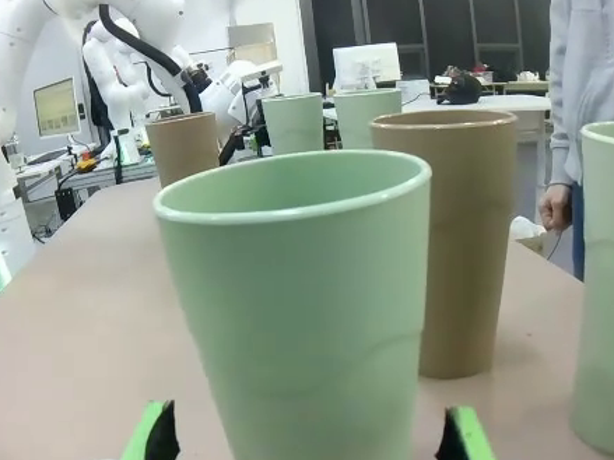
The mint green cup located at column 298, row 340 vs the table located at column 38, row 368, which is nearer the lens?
the mint green cup

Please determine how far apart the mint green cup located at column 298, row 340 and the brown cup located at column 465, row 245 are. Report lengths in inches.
Around 6.5 in, point to point.

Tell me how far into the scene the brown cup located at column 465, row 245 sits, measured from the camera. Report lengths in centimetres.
Its depth is about 27.0 cm.

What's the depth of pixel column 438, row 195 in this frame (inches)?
10.3 in or so.

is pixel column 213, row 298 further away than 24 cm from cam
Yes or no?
no

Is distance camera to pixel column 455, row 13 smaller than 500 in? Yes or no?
yes

